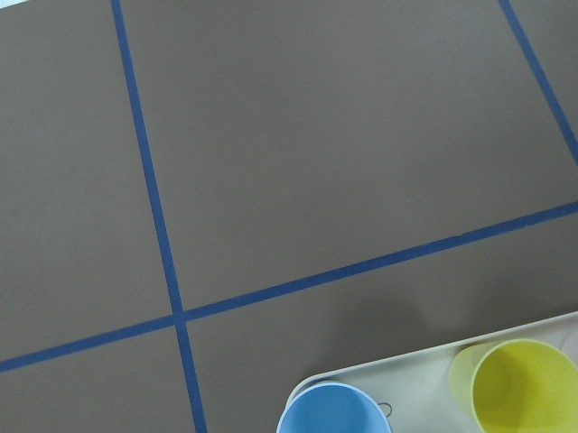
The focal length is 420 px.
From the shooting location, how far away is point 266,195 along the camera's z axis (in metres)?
0.41

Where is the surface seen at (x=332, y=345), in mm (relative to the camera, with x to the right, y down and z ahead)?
(38, 111, 371)

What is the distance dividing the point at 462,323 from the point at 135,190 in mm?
331

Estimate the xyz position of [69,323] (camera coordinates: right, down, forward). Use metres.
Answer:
(-0.205, 0.097, 0.391)

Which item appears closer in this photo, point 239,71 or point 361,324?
point 361,324

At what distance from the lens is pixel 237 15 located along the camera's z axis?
1.499ft

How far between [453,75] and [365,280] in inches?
8.89

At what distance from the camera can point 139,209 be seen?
0.41m

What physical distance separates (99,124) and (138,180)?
7.9 cm

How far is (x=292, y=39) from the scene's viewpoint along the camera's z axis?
44.5 cm

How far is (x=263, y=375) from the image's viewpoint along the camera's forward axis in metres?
0.37

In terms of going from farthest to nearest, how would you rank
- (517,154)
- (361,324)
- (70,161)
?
(70,161) → (517,154) → (361,324)

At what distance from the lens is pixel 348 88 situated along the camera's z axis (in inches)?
16.81

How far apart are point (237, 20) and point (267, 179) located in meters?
0.19

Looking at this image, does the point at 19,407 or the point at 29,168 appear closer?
the point at 19,407

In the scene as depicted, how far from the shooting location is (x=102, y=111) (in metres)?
0.44

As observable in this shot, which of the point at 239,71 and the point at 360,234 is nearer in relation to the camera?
the point at 360,234

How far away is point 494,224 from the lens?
0.39 meters

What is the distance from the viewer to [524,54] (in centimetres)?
42.1

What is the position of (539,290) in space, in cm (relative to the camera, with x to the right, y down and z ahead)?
(22.0, 6.3, 36.9)

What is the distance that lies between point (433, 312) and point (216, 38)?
13.98 inches

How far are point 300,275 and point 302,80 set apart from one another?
0.657ft

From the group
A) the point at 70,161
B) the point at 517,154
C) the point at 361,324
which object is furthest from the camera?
the point at 70,161
